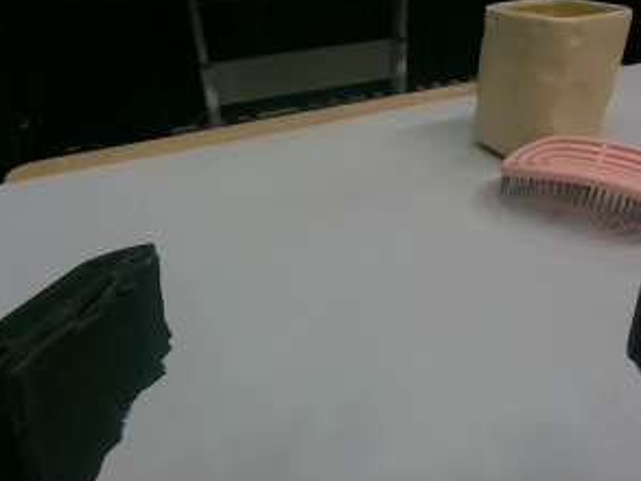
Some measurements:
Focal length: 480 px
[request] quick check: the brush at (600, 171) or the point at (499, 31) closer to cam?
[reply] the brush at (600, 171)
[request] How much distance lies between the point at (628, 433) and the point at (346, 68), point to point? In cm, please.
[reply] 182.5 cm
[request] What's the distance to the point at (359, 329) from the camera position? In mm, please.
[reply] 237 mm
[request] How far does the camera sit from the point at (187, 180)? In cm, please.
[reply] 38.9 cm
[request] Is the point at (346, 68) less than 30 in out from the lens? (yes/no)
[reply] no
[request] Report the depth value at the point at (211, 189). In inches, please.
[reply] 14.7 in
